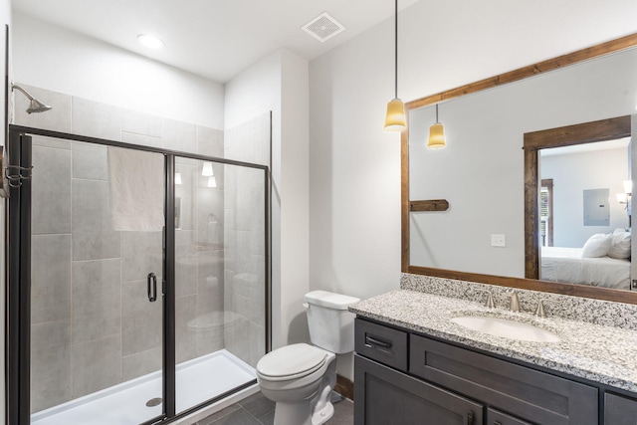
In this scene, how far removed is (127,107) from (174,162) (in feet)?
2.86

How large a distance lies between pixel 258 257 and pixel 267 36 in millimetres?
1671

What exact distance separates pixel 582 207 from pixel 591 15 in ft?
2.76

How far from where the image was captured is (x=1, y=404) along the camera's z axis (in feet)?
4.09

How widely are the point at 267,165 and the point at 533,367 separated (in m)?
2.07

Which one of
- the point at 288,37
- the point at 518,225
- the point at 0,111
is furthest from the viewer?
the point at 288,37

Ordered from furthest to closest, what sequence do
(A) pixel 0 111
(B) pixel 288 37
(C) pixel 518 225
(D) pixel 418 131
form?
(B) pixel 288 37, (D) pixel 418 131, (C) pixel 518 225, (A) pixel 0 111

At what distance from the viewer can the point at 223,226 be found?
2.41m

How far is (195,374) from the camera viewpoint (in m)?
2.28

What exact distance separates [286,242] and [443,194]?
1208 mm

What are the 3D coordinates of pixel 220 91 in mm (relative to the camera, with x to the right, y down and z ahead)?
(-964, -1195, 3016)

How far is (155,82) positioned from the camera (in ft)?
8.47

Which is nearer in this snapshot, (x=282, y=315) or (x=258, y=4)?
(x=258, y=4)

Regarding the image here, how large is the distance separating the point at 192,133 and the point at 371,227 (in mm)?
1853

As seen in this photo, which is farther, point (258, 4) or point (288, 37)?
point (288, 37)

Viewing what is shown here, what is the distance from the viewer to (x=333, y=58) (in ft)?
7.82

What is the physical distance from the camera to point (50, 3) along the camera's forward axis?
6.21ft

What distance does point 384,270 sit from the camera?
2047mm

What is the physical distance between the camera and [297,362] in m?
1.80

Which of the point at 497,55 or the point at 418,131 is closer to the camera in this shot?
the point at 497,55

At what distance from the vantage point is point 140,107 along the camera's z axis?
8.21ft

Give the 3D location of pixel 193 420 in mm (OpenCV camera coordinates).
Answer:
(-807, 1345, 1981)

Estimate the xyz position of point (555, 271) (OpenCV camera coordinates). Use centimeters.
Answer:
(109, 27, 141)
